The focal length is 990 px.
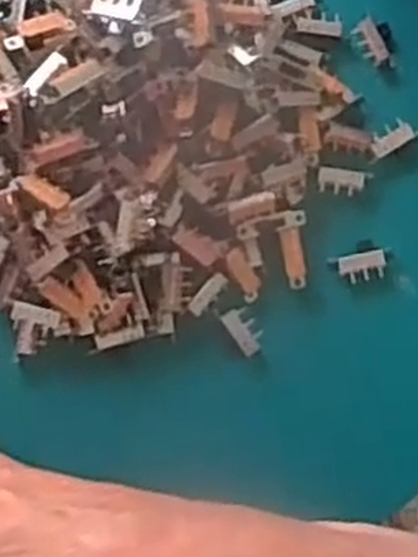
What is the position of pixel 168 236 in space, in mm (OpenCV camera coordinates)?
(-13, -14, 328)

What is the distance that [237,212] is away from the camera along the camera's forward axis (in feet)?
1.072

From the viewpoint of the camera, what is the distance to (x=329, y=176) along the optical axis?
1.101 ft

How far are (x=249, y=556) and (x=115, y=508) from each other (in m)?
0.038

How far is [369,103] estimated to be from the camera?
0.343 m

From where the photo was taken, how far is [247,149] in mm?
327

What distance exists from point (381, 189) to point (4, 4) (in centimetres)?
14.4

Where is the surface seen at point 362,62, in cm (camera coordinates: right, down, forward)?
(5.4, -7.7, 34.2)

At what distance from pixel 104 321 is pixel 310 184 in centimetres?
8.2

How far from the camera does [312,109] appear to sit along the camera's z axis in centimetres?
33.5

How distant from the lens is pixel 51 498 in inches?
10.94

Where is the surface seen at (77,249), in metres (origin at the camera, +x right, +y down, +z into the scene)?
(-0.042, -0.010, 0.322)

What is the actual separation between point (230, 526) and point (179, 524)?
0.046ft

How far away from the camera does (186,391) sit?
33.9 cm

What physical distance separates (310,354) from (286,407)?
2.0cm

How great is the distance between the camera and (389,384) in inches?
13.40

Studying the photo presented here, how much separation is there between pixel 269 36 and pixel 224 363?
11.4 centimetres

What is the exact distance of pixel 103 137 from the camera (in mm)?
318
